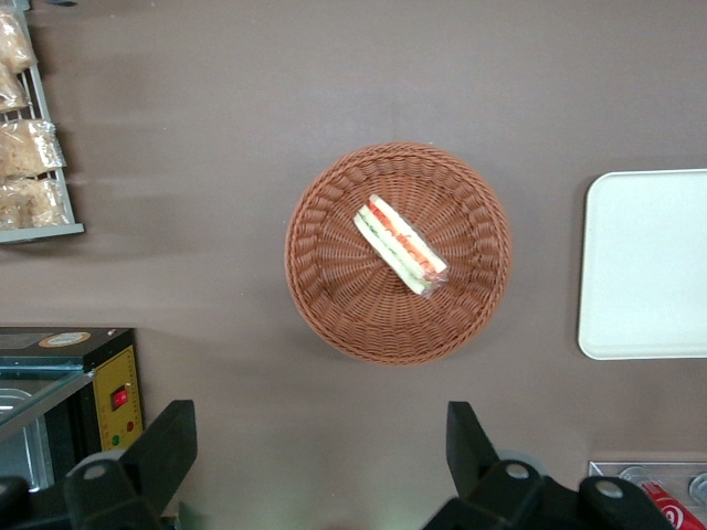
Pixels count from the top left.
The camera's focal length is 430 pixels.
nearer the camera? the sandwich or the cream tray the sandwich
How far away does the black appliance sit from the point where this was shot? The black appliance sits about 50.2 cm away.
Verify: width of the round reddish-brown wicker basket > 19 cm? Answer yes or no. yes
